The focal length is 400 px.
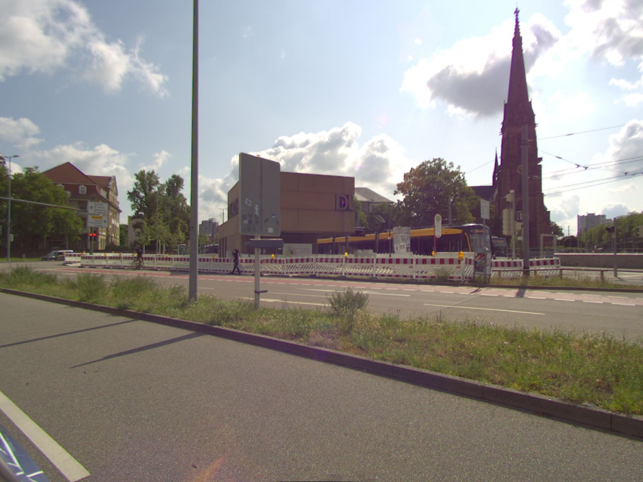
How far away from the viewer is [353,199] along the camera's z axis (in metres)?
34.6

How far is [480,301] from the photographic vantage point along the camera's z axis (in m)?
11.7

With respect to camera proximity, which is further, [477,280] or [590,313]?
[477,280]

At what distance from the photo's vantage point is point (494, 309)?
32.6 feet

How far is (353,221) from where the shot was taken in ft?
112

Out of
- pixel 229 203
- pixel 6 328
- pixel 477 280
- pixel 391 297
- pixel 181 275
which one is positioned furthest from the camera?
pixel 229 203

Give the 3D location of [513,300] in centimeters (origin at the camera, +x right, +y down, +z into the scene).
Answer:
(553, 167, 1157)

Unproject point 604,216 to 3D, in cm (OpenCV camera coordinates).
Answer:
(1718, -148, 2437)

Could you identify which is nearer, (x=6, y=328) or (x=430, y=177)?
(x=6, y=328)

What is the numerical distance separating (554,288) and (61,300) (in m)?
16.1

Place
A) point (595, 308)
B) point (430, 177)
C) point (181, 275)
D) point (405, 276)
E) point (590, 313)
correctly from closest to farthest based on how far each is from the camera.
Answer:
point (590, 313) < point (595, 308) < point (405, 276) < point (181, 275) < point (430, 177)

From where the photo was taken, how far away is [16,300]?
41.1 ft

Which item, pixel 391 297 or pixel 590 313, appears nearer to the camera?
pixel 590 313

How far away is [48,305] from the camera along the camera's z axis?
1108cm

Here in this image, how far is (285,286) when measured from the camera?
17.5 metres

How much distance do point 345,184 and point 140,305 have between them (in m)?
26.2

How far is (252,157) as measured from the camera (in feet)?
26.9

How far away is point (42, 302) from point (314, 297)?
26.7ft

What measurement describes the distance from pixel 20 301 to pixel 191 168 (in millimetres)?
7471

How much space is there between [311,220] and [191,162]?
23.2m

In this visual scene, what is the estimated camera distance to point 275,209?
8659 mm

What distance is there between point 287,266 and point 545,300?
48.6 feet

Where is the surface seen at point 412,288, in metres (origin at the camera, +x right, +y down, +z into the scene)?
(3.51, 1.77, 15.46)
